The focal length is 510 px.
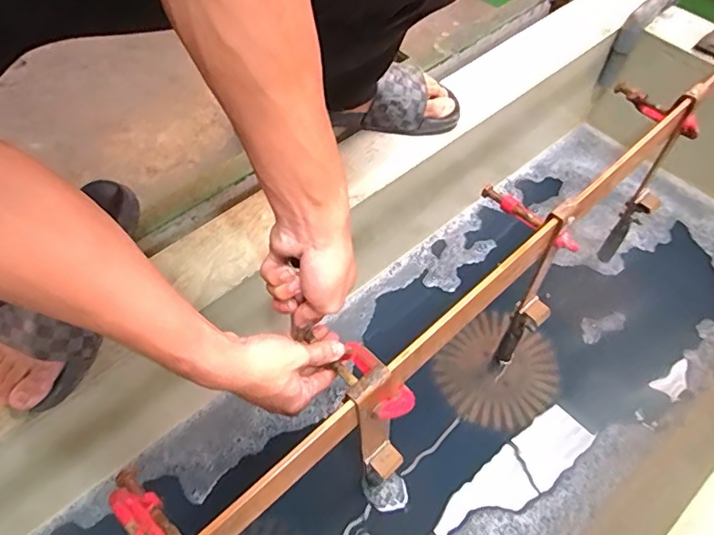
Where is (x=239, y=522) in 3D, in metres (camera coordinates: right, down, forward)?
(-0.095, 0.207, 0.415)

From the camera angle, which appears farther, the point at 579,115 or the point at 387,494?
the point at 579,115

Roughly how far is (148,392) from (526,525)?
0.52 m

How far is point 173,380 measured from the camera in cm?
67.3

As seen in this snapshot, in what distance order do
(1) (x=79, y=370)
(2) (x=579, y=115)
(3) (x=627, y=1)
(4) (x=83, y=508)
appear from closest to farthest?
(1) (x=79, y=370) < (4) (x=83, y=508) < (3) (x=627, y=1) < (2) (x=579, y=115)

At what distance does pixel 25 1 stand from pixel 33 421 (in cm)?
40.2

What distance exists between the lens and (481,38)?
34.56 inches

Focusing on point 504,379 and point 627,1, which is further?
point 627,1

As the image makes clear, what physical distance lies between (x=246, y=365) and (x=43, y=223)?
17.3 cm

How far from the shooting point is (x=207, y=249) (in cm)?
64.1

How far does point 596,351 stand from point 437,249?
12.05 inches

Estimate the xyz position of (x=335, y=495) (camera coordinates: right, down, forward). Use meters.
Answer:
(-0.030, 0.321, 0.723)

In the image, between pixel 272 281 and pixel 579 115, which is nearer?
pixel 272 281

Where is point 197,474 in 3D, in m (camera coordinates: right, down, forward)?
(-0.223, 0.289, 0.717)

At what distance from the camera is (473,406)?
2.676ft

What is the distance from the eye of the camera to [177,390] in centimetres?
69.3

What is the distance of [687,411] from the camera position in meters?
0.77

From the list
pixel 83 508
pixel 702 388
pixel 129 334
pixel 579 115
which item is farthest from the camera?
pixel 579 115

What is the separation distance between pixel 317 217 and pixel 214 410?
491 mm

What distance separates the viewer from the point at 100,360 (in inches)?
22.15

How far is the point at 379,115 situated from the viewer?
0.72 metres

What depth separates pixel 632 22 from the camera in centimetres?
87.9

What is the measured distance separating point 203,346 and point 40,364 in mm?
257
